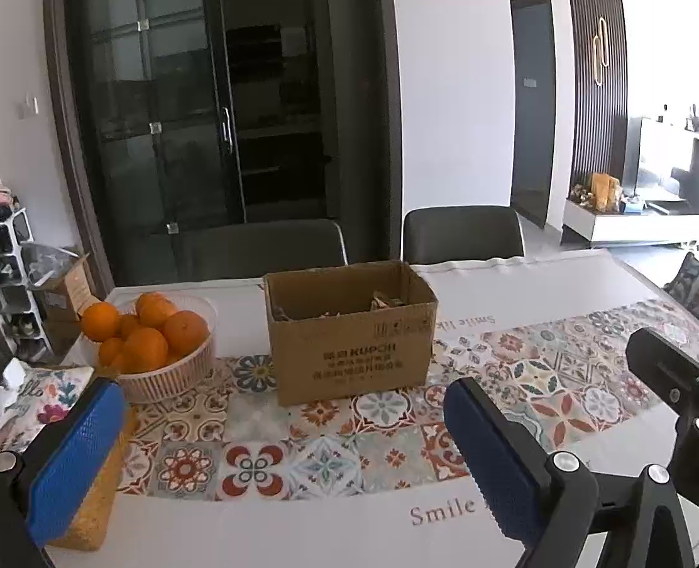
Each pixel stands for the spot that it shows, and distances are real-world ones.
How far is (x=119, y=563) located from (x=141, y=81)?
5.797ft

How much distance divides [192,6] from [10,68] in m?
0.950

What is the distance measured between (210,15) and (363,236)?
132.6 centimetres

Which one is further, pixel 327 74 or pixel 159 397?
pixel 327 74

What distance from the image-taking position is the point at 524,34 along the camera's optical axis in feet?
9.082

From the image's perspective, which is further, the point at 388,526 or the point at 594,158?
the point at 594,158

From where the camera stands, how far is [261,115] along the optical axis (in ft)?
5.850

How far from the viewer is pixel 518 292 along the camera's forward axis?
83.0cm

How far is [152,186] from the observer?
161.2cm

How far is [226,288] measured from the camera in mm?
862

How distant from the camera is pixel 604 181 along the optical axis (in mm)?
2369

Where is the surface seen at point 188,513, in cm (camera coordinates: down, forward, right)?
(28.0, 37.7, -18.0)

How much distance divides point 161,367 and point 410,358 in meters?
0.364

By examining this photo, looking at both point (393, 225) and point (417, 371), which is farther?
point (393, 225)

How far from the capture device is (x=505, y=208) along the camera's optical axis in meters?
1.034

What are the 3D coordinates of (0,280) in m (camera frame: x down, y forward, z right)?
(0.000, 1.331, -1.706)

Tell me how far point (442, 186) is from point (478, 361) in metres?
1.250

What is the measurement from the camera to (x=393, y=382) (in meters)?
0.570

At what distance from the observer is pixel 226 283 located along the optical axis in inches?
34.78

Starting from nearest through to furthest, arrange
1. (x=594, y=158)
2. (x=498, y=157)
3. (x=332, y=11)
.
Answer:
(x=332, y=11) < (x=498, y=157) < (x=594, y=158)

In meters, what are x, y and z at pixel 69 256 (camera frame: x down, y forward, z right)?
(-0.127, 1.494, -1.328)

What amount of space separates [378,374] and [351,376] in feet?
0.134

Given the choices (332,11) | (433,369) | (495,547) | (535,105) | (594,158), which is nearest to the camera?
(495,547)
